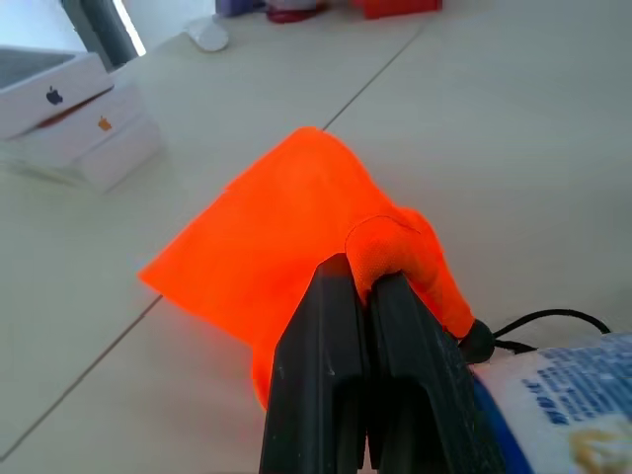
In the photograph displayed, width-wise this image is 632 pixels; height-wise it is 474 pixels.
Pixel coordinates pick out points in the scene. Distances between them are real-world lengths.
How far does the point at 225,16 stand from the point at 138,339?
23.45 inches

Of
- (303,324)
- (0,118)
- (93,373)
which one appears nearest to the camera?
(303,324)

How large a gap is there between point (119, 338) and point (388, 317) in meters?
0.190

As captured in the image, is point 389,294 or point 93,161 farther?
point 93,161

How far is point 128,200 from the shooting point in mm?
309

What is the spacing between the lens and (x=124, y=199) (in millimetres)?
311

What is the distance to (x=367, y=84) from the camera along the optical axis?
0.375m

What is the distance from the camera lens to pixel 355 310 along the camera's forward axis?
0.070m

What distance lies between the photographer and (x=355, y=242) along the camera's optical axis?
7.9 centimetres

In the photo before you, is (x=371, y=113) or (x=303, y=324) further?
(x=371, y=113)

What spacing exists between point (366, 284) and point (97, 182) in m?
0.318

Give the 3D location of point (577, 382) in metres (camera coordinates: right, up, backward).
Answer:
(0.057, -0.031, -0.084)

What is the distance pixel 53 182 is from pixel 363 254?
0.376 metres

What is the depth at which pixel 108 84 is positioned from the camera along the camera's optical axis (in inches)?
12.76

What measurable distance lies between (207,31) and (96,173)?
0.984 feet

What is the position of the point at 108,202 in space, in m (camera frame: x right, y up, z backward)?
(-0.167, 0.029, -0.312)

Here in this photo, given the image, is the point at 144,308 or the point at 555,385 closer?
the point at 555,385

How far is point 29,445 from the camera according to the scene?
17.5 centimetres

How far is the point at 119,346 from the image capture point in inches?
8.11

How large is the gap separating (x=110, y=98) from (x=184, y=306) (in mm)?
216

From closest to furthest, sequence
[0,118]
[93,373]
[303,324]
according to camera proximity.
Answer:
[303,324], [93,373], [0,118]

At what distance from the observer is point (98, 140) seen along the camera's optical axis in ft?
1.035

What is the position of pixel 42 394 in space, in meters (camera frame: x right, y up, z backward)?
(-0.137, -0.079, -0.194)
